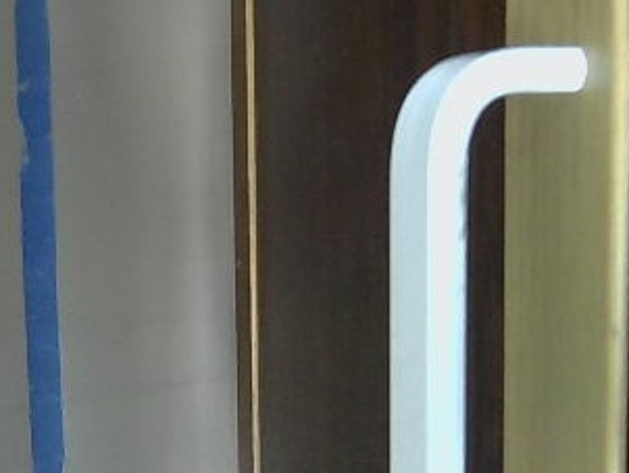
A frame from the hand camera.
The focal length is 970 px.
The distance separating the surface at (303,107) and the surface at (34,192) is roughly 8.4 cm.
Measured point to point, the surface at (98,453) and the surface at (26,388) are 3.2 cm apart.
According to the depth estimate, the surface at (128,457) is 30.4 cm from the camera.
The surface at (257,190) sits 30.1 cm from the camera.
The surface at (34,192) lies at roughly 28.3 cm from the camera.
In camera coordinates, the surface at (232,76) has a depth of 31.0 cm.
